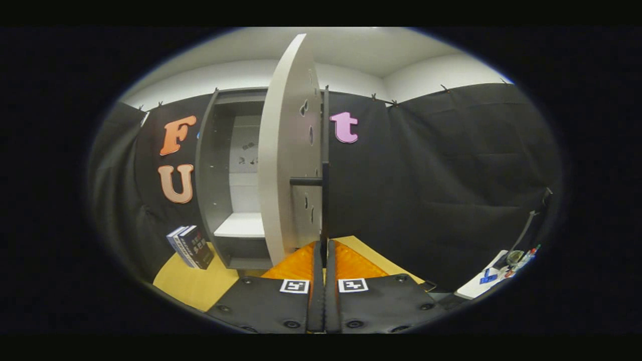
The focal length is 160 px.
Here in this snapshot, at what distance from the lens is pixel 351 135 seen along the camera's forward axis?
1099mm

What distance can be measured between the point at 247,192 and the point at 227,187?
0.100 m

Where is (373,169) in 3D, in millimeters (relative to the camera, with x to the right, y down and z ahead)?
(357, -150, 1158)

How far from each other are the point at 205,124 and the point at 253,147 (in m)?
0.311

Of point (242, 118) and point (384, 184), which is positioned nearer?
point (242, 118)

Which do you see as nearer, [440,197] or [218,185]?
[218,185]

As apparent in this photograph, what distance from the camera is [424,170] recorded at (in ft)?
3.321

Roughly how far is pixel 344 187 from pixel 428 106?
0.977 metres

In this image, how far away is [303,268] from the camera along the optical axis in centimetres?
10.0

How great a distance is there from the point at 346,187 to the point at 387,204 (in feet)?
1.272

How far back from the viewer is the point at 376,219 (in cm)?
119.2

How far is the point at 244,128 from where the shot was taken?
2.147ft

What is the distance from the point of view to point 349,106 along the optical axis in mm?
1083

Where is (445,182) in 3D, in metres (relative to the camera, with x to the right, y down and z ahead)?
(0.797, -0.037, 0.874)

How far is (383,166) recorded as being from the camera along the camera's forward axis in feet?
3.878

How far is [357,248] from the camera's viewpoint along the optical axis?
0.874 metres

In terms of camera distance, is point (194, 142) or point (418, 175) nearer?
point (194, 142)
